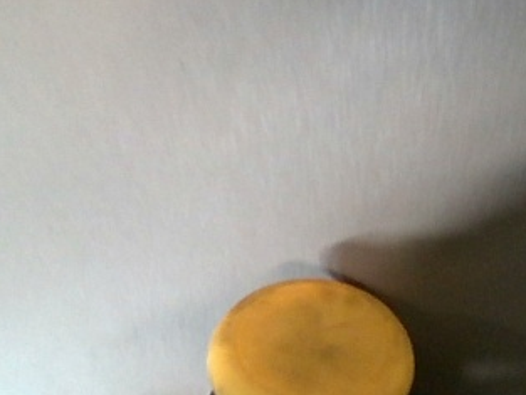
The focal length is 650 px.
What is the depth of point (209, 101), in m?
0.138
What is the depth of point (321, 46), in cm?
11.4
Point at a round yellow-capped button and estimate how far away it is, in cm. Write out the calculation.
Pixel: (308, 362)
Edge pixels: (207, 361), (412, 361)
Apparent size = 412 - 207 = 205 px
True size ~ 3.8 cm
Depth = focal length * true size / apparent size = 650 * 3.8 / 205 = 12.0 cm
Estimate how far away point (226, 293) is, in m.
0.167
